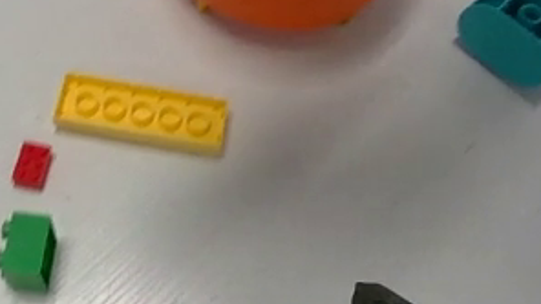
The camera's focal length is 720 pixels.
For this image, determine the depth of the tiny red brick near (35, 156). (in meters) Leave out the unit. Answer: 0.396
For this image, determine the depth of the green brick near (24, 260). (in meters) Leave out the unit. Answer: 0.348
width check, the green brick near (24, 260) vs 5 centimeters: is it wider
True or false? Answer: false
